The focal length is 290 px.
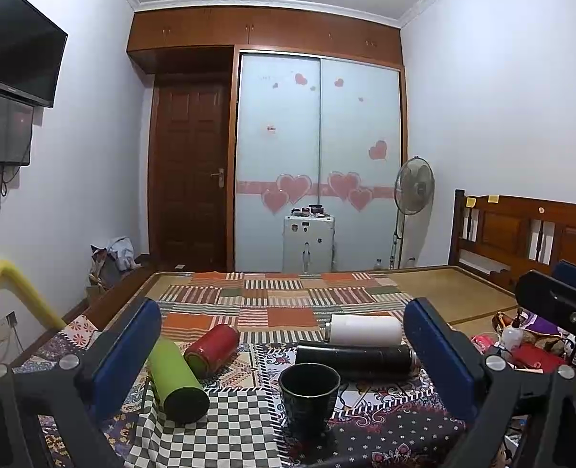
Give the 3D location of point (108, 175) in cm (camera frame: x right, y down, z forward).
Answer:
(-146.6, -46.1, 203.5)

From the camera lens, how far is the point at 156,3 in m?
1.858

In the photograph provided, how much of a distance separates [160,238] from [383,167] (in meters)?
2.343

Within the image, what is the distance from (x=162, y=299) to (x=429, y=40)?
2611mm

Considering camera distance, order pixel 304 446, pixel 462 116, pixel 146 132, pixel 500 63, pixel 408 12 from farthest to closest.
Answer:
pixel 146 132 > pixel 408 12 > pixel 462 116 > pixel 500 63 > pixel 304 446

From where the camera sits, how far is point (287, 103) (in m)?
2.288

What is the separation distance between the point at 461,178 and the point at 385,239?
983 millimetres

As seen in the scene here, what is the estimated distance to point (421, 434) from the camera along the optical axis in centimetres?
29.6

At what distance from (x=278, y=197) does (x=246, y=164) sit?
38.3 cm

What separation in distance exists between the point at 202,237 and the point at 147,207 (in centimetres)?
68.8

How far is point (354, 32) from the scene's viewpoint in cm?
219.0

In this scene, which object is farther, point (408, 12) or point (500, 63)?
point (408, 12)

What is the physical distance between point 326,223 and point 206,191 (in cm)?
143.2

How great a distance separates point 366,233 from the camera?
99.80 inches

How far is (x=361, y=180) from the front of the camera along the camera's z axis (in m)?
2.460

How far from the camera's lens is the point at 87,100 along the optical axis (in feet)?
4.992

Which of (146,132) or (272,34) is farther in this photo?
(146,132)

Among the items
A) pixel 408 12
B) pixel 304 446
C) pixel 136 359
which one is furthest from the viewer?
pixel 408 12

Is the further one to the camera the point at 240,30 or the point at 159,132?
the point at 159,132

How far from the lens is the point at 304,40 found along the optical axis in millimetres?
2158

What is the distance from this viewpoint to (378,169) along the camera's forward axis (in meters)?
2.461

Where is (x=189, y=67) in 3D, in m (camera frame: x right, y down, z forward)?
(-0.996, -1.679, 2.508)

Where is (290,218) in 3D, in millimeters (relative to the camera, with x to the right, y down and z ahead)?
(16, -116, 2124)
